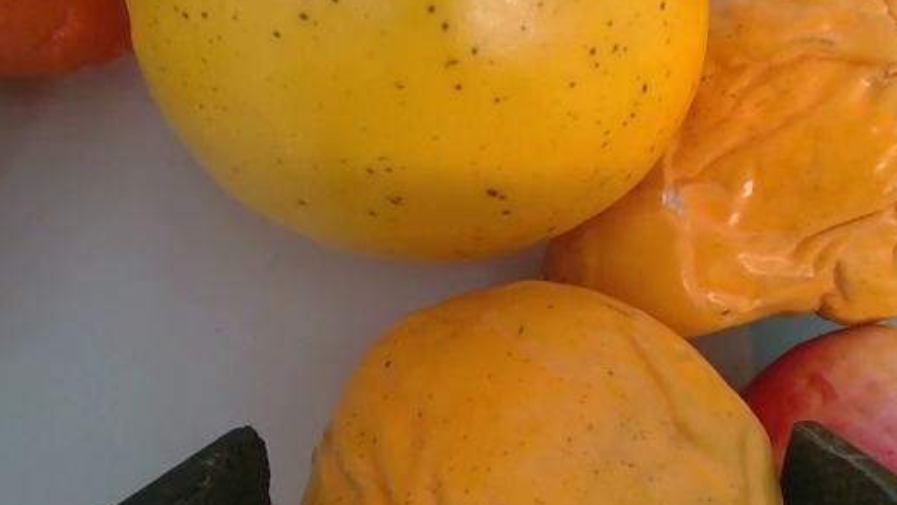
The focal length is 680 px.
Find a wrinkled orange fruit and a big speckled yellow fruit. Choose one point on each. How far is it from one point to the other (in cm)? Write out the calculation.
Wrinkled orange fruit: pixel (536, 485), depth ≈ 6.8 cm
Big speckled yellow fruit: pixel (400, 19), depth ≈ 6.2 cm
Offset in the image plane ≈ 4.7 cm
Depth offset = 6.8 - 6.2 = 0.6 cm
Distance = sqrt(offset in the image plane^2 + depth offset^2) = sqrt(4.7^2 + 0.6^2) = 4.7 cm
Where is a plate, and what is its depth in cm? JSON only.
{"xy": [90, 312], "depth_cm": 11.0}
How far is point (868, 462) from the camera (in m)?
0.078
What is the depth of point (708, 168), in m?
0.103
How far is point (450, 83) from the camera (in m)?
0.066
